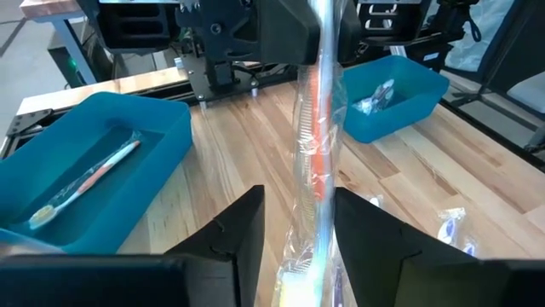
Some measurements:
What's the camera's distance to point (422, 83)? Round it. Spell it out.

Forty-nine centimetres

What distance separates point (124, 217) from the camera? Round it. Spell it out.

Thirty-three centimetres

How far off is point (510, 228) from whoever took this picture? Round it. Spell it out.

Thirty-three centimetres

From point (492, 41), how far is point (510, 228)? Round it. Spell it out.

Two hundred thirty-three centimetres

